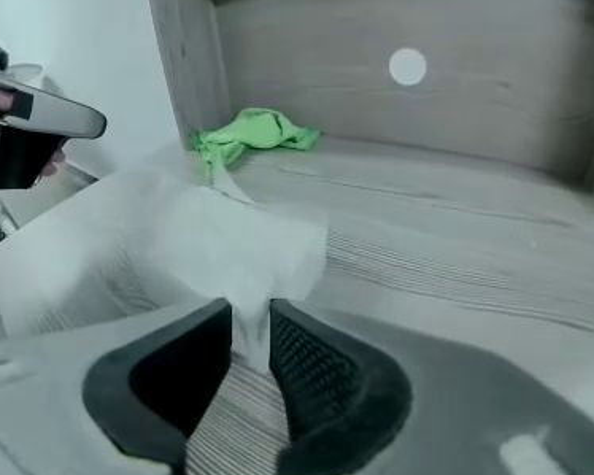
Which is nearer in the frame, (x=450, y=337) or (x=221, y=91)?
(x=450, y=337)

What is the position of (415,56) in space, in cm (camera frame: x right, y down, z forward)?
(16.5, -22.3, 24.8)

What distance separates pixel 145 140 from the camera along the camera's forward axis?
0.615 m

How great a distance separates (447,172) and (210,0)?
446 mm

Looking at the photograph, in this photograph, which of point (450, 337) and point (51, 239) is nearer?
point (450, 337)

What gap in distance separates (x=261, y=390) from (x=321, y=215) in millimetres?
151

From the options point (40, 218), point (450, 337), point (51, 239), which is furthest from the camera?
point (40, 218)

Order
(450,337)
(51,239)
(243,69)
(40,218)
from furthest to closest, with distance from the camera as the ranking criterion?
(243,69) > (40,218) > (51,239) > (450,337)

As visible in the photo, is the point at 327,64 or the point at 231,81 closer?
the point at 327,64

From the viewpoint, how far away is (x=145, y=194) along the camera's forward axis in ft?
0.862

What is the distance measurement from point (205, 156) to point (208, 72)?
16.3 cm

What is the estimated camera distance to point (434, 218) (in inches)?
8.54

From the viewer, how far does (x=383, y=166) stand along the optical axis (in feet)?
0.954

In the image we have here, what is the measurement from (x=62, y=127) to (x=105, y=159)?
104.0cm

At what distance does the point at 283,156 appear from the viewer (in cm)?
31.8

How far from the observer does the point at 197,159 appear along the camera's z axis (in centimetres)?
32.1

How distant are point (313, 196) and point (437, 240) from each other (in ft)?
0.406

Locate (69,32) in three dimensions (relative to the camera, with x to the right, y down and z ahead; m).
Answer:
(-0.813, -0.713, 0.419)

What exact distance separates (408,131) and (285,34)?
23.7 cm

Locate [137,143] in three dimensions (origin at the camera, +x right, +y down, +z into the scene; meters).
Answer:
(-0.531, -0.299, 0.646)

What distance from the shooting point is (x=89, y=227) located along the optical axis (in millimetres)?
216

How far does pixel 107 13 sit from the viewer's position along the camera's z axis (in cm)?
33.8

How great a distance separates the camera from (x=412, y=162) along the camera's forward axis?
0.294 meters
